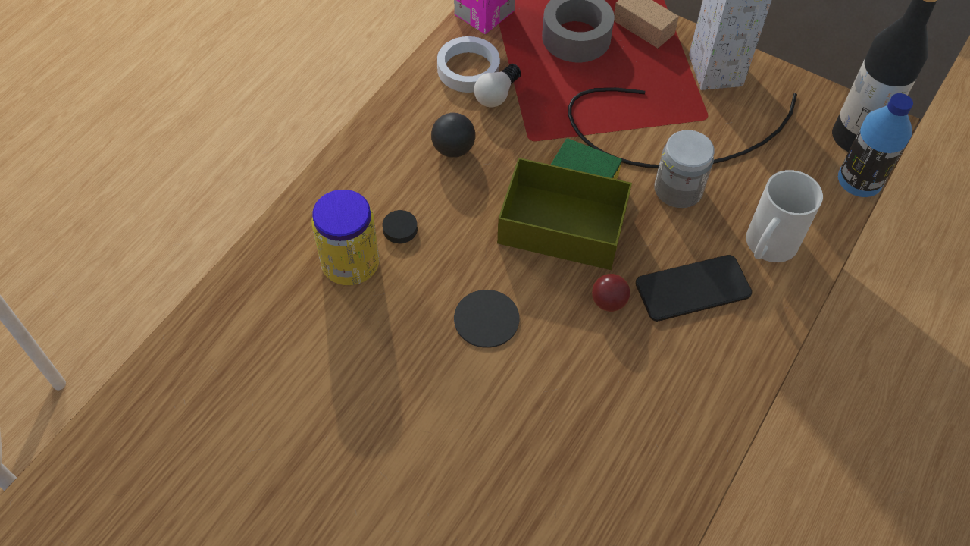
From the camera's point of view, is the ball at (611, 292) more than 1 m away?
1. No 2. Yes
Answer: 2
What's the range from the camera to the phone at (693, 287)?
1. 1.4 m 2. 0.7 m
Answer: 1
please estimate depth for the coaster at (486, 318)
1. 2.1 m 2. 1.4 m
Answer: 2
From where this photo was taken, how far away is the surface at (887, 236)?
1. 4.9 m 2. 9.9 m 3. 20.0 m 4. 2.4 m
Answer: 4
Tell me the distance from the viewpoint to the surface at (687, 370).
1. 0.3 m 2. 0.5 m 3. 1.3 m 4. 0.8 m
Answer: 3
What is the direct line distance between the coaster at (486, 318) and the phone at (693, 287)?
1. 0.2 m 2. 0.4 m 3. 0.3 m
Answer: 3
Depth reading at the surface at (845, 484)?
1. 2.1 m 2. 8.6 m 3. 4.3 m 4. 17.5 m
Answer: 1
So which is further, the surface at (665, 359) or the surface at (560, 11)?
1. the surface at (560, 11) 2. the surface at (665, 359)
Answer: 1
